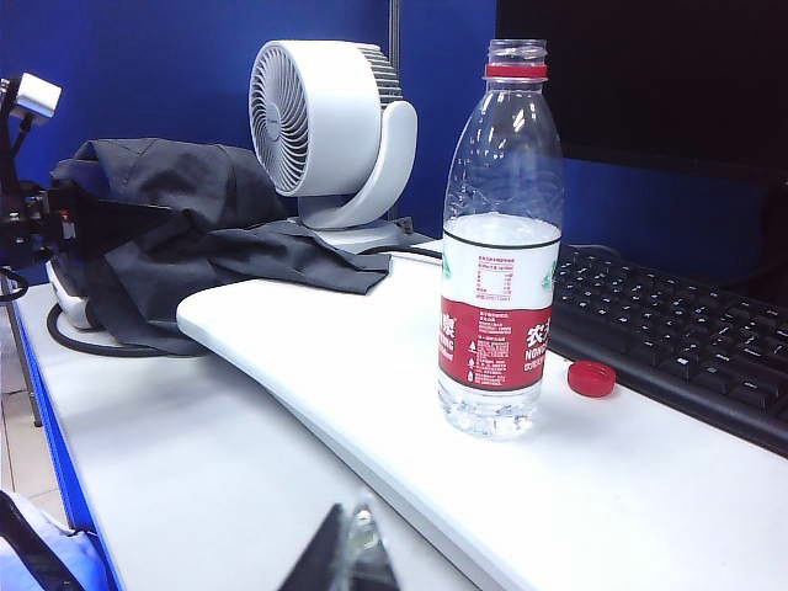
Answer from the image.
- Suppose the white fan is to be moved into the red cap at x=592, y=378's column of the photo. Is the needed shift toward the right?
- yes
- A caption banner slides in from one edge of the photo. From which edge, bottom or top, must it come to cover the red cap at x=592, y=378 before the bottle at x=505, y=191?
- bottom
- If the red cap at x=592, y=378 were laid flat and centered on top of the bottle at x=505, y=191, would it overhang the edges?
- no
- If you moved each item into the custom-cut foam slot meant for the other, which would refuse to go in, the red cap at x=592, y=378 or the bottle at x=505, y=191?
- the bottle
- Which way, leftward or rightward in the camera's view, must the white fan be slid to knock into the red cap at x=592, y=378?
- rightward
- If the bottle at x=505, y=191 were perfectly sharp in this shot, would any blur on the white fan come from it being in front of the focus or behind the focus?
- behind the focus
